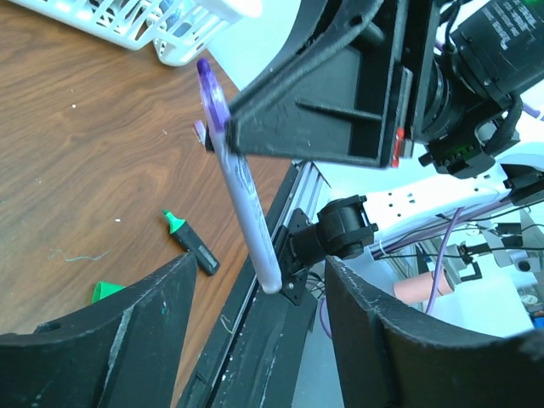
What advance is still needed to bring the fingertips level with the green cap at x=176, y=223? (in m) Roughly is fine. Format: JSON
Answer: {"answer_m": 0.17}
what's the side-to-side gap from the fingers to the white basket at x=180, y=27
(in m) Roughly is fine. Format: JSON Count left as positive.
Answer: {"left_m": 0.13}
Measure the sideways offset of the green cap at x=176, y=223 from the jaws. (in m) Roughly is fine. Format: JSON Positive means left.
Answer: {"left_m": 0.11}
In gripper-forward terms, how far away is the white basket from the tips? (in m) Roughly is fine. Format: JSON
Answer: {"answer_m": 0.42}
